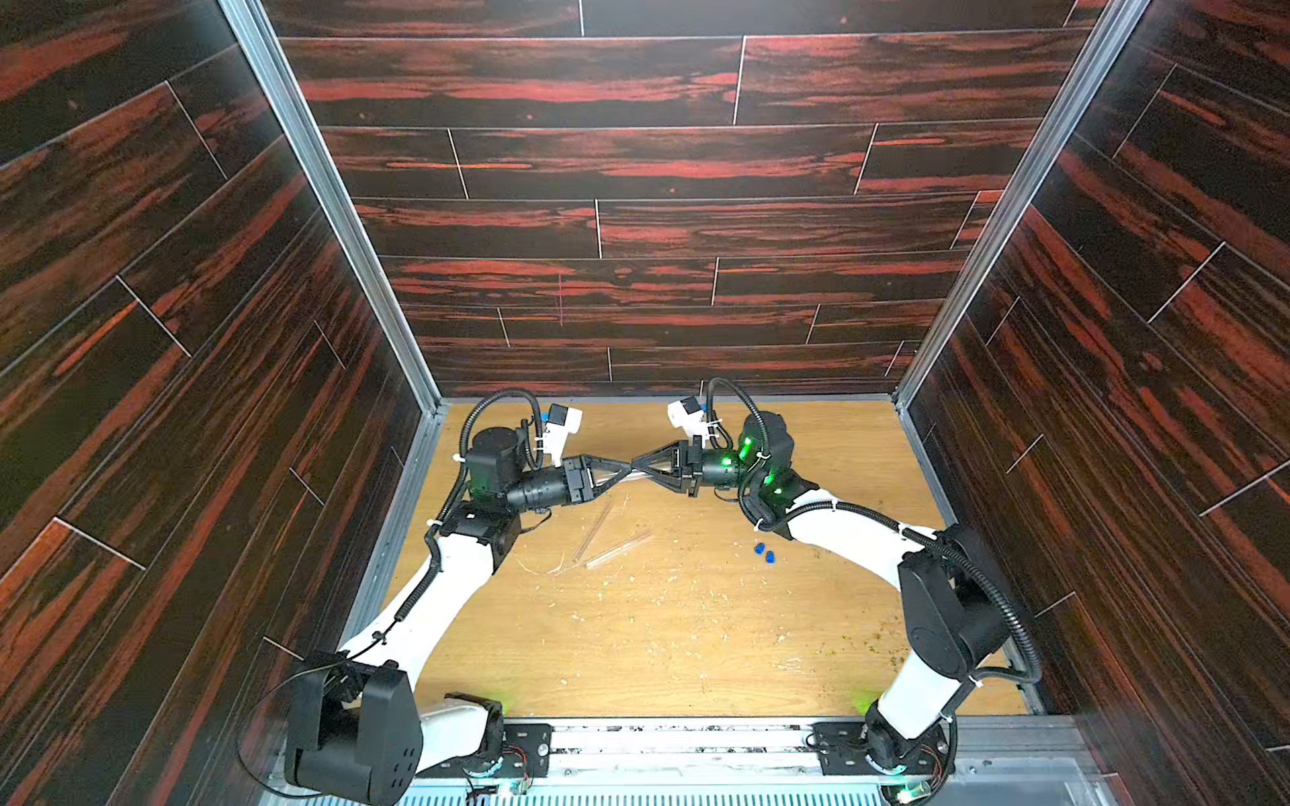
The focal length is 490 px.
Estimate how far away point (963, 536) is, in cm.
49.2
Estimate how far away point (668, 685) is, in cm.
81.4
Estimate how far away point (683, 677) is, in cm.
81.8
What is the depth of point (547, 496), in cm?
67.0
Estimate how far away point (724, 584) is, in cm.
92.4
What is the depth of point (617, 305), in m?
1.02
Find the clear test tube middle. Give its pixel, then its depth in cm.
(605, 514), 101.0 cm
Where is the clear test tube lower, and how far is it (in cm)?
(643, 539), 97.8 cm
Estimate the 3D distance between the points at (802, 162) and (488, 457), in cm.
69.9
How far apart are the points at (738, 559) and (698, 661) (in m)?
0.21
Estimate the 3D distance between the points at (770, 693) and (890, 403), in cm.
77.6
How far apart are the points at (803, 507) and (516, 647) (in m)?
0.55
